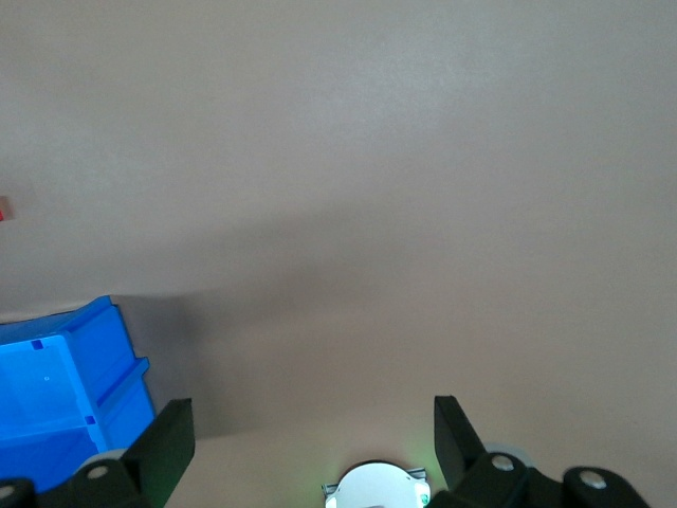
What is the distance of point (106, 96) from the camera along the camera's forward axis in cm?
56.8

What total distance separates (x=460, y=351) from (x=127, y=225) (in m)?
0.56

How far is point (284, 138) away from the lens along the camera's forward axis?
1.894 ft

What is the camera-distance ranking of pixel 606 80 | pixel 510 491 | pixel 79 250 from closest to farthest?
pixel 510 491 < pixel 606 80 < pixel 79 250

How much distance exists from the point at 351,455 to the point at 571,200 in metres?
0.55

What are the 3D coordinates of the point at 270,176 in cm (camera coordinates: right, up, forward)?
(-10.2, 11.5, 59.2)

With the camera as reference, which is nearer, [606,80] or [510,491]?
[510,491]

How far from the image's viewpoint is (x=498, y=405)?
681mm

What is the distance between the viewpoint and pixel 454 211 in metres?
0.60

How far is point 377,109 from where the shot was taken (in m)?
0.56

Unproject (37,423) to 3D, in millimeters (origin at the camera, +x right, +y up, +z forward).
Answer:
(-521, -289, 697)

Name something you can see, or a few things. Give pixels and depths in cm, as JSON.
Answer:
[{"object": "bin", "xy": [65, 414], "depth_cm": 69.0}]

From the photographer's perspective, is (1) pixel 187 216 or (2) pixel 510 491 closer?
(2) pixel 510 491

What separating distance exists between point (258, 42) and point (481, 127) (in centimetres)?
32.5

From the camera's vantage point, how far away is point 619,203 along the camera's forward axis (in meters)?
0.59

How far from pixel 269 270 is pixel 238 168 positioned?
0.16 meters

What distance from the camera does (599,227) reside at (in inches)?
23.57

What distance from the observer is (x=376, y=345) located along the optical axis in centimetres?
65.8
